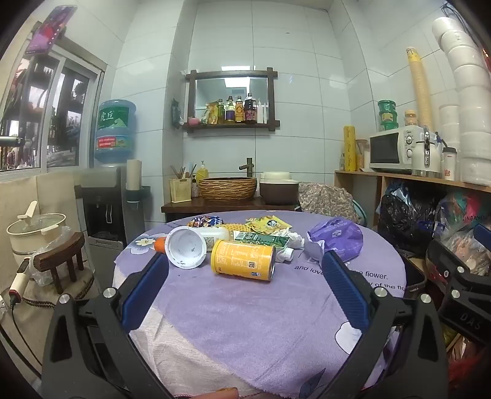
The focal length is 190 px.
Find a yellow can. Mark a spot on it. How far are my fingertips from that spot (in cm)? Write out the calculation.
Where the fingertips would meet: pixel (244, 248), depth ~ 13.1 cm
Yellow can: pixel (249, 261), depth ~ 31.8 cm
Ahead = object depth - fingertip depth = 31.8 - 13.1 = 18.7 cm
Right of the fingertips ~ 0.8 cm
Down from the fingertips ~ 7.4 cm
Total distance = sqrt(ahead**2 + right**2 + down**2) = sqrt(18.7**2 + 0.8**2 + 7.4**2) = 20.1 cm
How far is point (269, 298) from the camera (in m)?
0.279
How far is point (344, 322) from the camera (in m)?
0.199
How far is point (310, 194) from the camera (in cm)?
106.8
